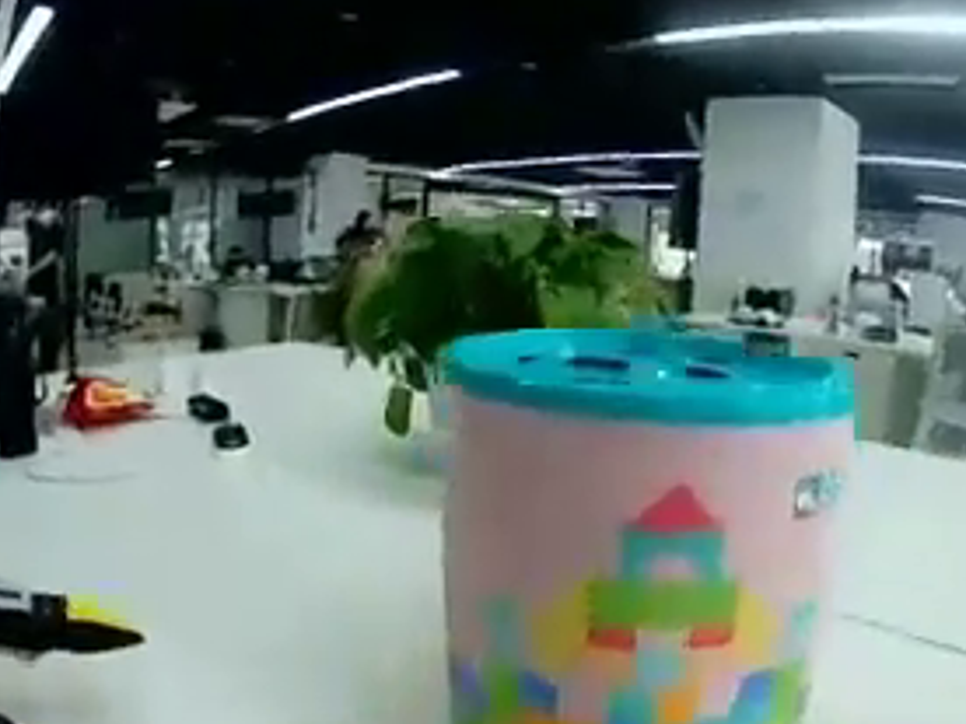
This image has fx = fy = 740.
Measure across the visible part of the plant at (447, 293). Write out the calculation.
Actual size ≈ 32.8 cm
Opposite edges: (340, 324), (629, 241)
Apparent size = √((629 − 340)² + (324 − 241)²) = 301 px
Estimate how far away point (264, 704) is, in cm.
37.0
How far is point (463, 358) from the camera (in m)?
0.309
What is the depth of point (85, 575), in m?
0.492
